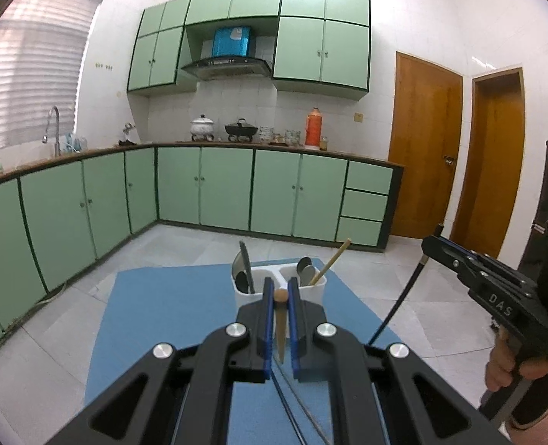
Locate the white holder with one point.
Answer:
(279, 283)

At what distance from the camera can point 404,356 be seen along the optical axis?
0.185ft

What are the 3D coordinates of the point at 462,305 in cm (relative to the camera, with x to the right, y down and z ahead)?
(136.4, 59.7, 121.5)

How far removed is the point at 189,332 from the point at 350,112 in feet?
7.672

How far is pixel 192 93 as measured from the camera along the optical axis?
2.235 m

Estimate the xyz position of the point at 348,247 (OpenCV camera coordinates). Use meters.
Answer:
(0.650, 0.221, 1.978)

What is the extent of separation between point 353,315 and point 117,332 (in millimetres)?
492

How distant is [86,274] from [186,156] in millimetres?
1276

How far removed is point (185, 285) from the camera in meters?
0.516

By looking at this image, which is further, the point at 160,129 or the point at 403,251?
the point at 160,129

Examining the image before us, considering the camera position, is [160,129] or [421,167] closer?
[421,167]

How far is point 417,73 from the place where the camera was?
5.902 ft

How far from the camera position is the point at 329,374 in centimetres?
6.0

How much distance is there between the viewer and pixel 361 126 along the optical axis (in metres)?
2.123

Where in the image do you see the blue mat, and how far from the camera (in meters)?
(172, 310), 0.432 meters

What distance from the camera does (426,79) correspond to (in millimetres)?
1799

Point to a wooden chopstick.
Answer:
(280,332)

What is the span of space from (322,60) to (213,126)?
131.8 cm

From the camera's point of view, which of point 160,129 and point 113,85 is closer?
point 113,85

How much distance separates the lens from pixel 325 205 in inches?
74.01
